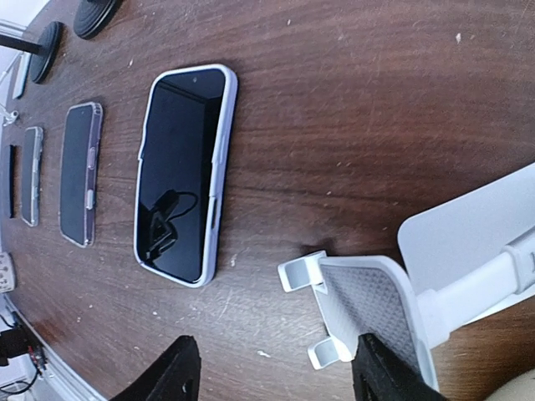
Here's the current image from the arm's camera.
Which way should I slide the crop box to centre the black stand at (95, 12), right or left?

left

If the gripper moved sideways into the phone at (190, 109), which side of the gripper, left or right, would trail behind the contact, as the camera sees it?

right

